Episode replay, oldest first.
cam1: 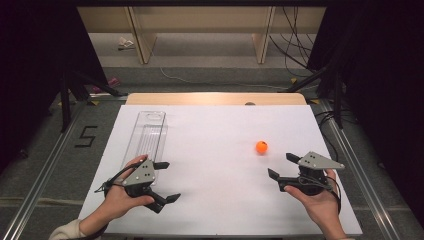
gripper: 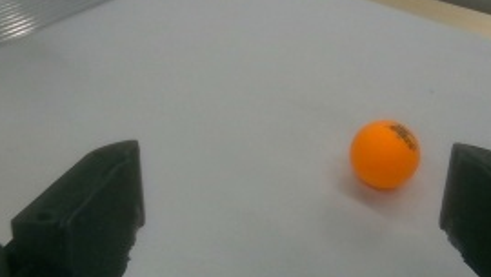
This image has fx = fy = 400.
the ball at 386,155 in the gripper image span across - 1.5 inches
